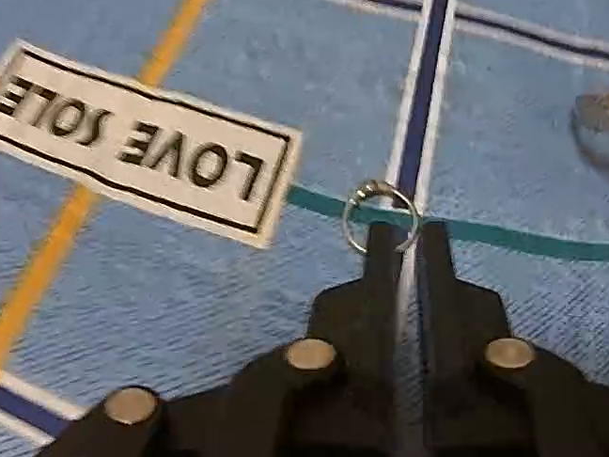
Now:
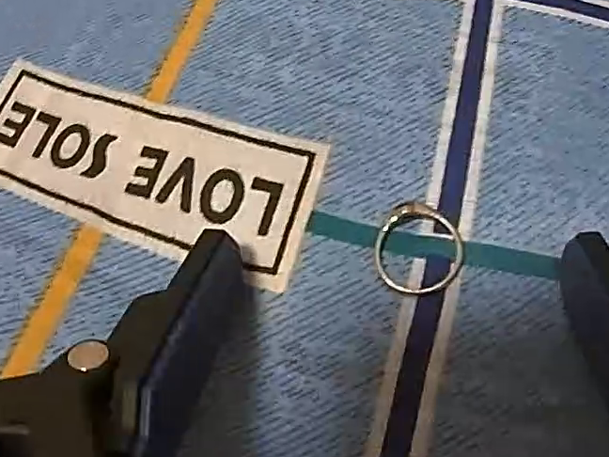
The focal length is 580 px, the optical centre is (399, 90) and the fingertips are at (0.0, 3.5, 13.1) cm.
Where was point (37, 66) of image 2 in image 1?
[36, 46]
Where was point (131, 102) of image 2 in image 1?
[125, 84]
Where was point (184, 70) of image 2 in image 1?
[174, 61]
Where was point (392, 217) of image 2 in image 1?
[357, 192]
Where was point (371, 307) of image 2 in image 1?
[341, 265]
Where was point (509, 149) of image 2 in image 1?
[457, 142]
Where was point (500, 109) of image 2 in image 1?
[449, 110]
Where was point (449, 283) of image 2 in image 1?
[407, 247]
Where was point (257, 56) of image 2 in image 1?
[240, 54]
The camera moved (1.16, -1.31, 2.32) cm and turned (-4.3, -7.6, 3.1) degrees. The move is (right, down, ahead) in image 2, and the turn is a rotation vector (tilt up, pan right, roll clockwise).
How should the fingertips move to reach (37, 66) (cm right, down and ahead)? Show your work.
Match in image 1: (36, 46)
Lens distortion: significant, but it mostly cancels in the depth
With the camera's turn undone = (36, 46) rotated by (4.3, 7.6, -3.1) degrees = (131, 23)
Shift in x = 131 - 37 = 94 px
Pixels from centre = 131 - 399 = -268 px
Depth = (focal length * move right - pixels from centre * move ahead) / shift = (580 * 1.16 - (-268) * 2.32) / 94 = (672.8 - (-621.76)) / 94 = 1294.56 / 94 = 13.8 cm
Right of the camera ~ -10.0 cm
Down from the camera ~ -0.7 cm
From the fingertips = (right, down, depth) - fingertips = (-10.0, -0.7, 13.8) - (0.0, 3.5, 13.1) = (-10.0, -4.2, 0.7) cm
Between the fingers? no
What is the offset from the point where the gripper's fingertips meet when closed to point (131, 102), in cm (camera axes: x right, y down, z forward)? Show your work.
Match in image 1: (125, 84)
Lens distortion: significant, but it mostly cancels in the depth
With the camera's turn undone = (125, 84) rotated by (4.3, 7.6, -3.1) degrees = (212, 54)
Shift in x = 212 - 131 = 81 px
Pixels from centre = 212 - 399 = -187 px
Depth = (focal length * move right - pixels from centre * move ahead) / shift = (580 * 1.16 - (-187) * 2.32) / 81 = (672.8 - (-433.84)) / 81 = 1106.64 / 81 = 13.7 cm
Right of the camera ~ -6.9 cm
Down from the camera ~ 0.3 cm
From the fingertips = (right, down, depth) - fingertips = (-6.9, 0.3, 13.7) - (0.0, 3.5, 13.1) = (-6.9, -3.2, 0.6) cm
Between the fingers? no
